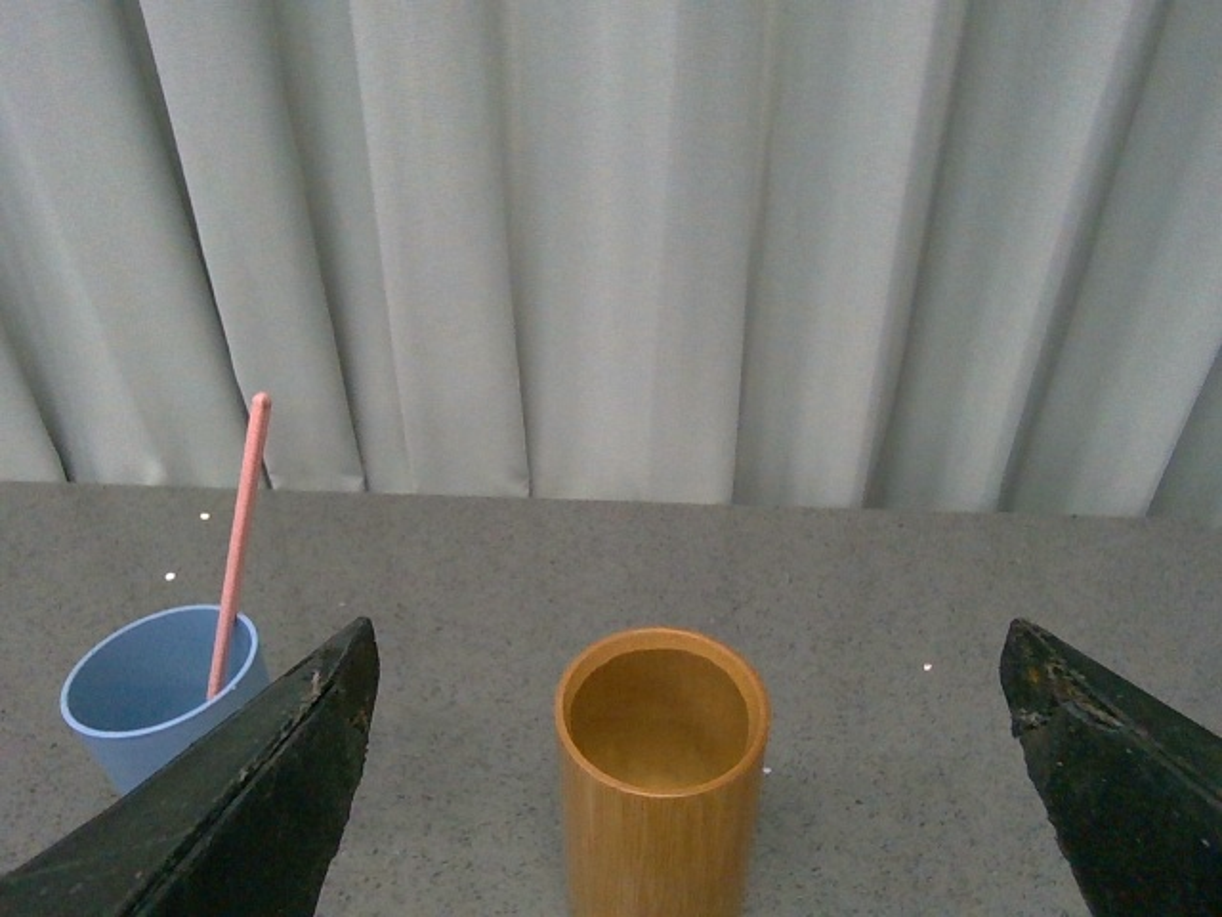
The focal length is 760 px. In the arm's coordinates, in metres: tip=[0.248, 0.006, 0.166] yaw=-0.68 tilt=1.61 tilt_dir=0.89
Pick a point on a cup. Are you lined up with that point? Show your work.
Cup: at (146, 694)
Where the gripper would land if lowered vertically: below the picture
Offset right in the picture ≈ -0.244 m
Offset up in the picture ≈ 0.197 m
Picture right, in the arm's axes = (cos(yaw), sin(yaw)) = (cos(-0.68), sin(-0.68)) = (0.778, -0.629)
Picture up, in the arm's axes = (-sin(yaw), cos(yaw)) = (0.629, 0.778)
Move = offset right × picture right + offset up × picture up = -0.244 × (0.778, -0.629) + 0.197 × (0.629, 0.778) = (-0.066, 0.307) m
New position = tip + move = (0.248, 0.006) + (-0.066, 0.307) = (0.182, 0.313) m
Distance to move = √((-0.066)² + 0.307²) = 0.314 m
Lined up (within 0.02 m)? 0.314 ≥ 0.02, so no
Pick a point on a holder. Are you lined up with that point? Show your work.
Holder: at (663, 774)
Where the gripper would land if lowered vertically: below the picture
Offset right in the picture ≈ 0.009 m
Offset up in the picture ≈ 0.164 m
Picture right, in the arm's axes = (cos(yaw), sin(yaw)) = (cos(-0.68), sin(-0.68)) = (0.778, -0.629)
Picture up, in the arm's axes = (-sin(yaw), cos(yaw)) = (0.629, 0.778)
Move = offset right × picture right + offset up × picture up = 0.009 × (0.778, -0.629) + 0.164 × (0.629, 0.778) = (0.110, 0.122) m
New position = tip + move = (0.248, 0.006) + (0.110, 0.122) = (0.358, 0.128) m
Distance to move = √(0.110² + 0.122²) = 0.164 m
Lined up (within 0.02 m)? 0.164 ≥ 0.02, so no
